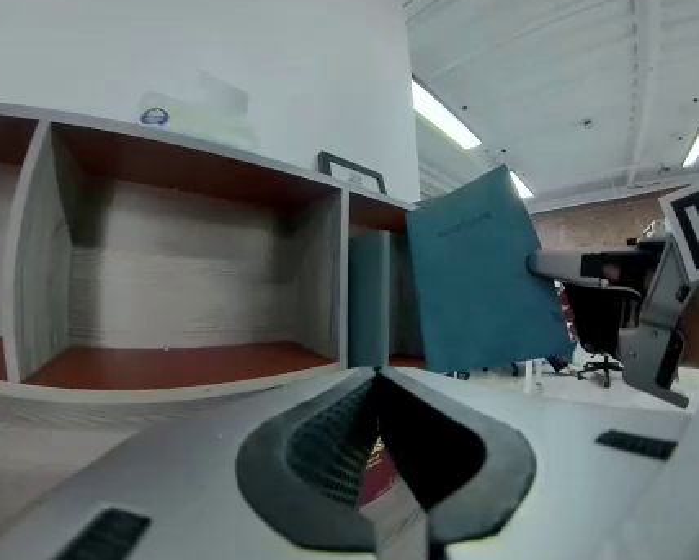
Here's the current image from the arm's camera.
* **the spot at (180, 213) depth estimate:** 28.5 centimetres.
* **range to the spot at (267, 351):** 31.2 centimetres.
* **farther item, the spot at (505, 369) vs the spot at (159, 147):** The spot at (505, 369).
* **real distance the spot at (180, 213) to the spot at (505, 369):** 352.3 centimetres.
* **the spot at (337, 232) depth:** 28.6 centimetres.
* **depth order the spot at (221, 307) vs the spot at (500, 281) - farther:** The spot at (221, 307).
